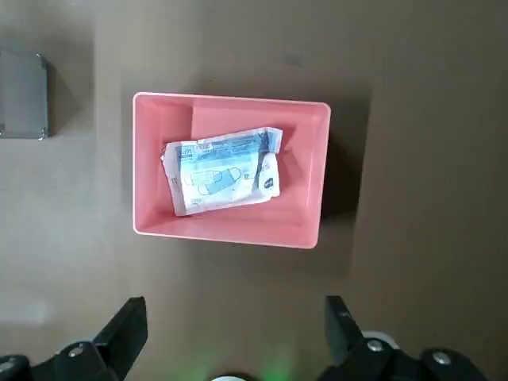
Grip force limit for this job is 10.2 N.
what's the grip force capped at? The grip force is capped at 10.2 N.
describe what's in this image A top-down view of a pink rectangular bin holding a white and blue plastic packet on a plain brownish-grey surface, with two black gripper fingers at the bottom and part of a grey object at the left edge.
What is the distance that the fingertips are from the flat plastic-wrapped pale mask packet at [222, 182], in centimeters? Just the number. 44.2
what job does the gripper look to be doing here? Picking or placing a packet in a bin
